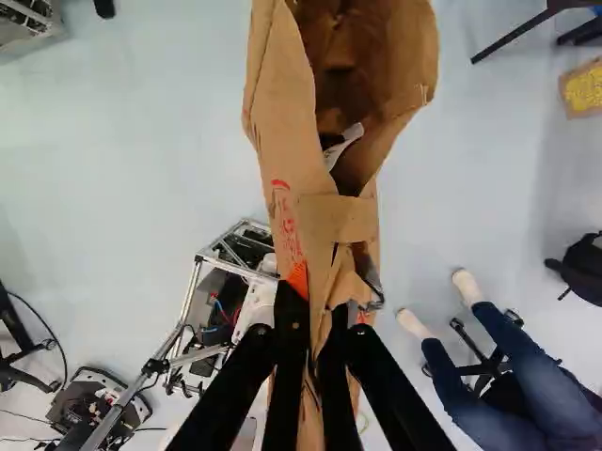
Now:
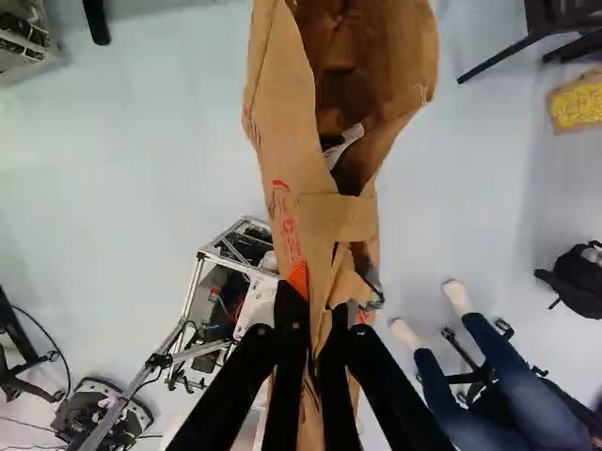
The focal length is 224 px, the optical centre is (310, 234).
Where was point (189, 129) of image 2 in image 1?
[193, 108]
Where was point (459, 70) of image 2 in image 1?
[473, 49]
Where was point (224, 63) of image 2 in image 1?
[230, 39]
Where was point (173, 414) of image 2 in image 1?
[172, 406]
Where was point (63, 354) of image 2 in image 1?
[60, 343]
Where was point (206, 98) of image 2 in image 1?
[211, 75]
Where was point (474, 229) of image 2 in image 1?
[485, 217]
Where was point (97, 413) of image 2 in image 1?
[94, 404]
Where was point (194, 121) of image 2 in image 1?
[198, 100]
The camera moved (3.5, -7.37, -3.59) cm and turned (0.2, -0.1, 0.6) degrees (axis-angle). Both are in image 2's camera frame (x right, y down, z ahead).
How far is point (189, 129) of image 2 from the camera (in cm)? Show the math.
In image 1: (193, 108)
Lens distortion: small
Without the rotation = (193, 108) rotated by (-0.2, 0.1, -0.6) degrees = (192, 110)
Parallax in y = 110 − 129 = -19 px
Pixels from centre = 110 − 234 = -124 px
Depth = (focal length × move down − pixels from centre × move ahead) / parallax = (224 × (-7.37) − (-124) × (-3.59)) / (-19) = (-1650.88 − 445.16) / (-19) = -2096.04 / (-19) = 110.3 cm
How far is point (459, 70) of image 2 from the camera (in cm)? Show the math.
In image 1: (473, 49)
Lens distortion: too large to triangulate
Depth ≈ 102.4 cm
